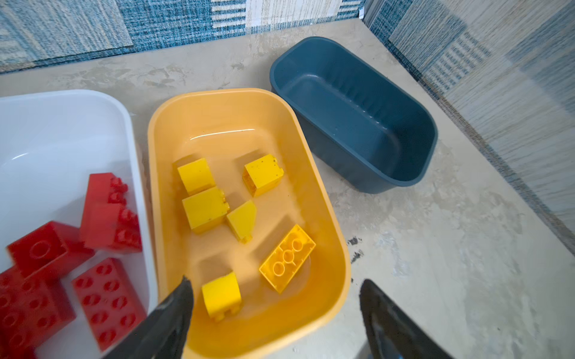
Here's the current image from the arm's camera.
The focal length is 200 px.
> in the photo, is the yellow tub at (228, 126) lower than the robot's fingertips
Nope.
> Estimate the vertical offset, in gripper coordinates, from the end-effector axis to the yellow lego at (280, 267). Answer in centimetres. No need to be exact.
The TCP, moving up or down in gripper coordinates to center on the yellow lego at (280, 267), needs to go 9 centimetres down.
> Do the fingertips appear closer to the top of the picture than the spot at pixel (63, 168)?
Nope.
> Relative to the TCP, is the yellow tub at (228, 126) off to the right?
Nope.
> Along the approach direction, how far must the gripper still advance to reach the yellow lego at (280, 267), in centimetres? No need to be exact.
In the pointing direction, the distance still to close between the jaws and the yellow lego at (280, 267) is 9 centimetres.
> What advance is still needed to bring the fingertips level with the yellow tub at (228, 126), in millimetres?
In the gripper's forward direction, the gap from the tips to the yellow tub at (228, 126) measures 220 millimetres.
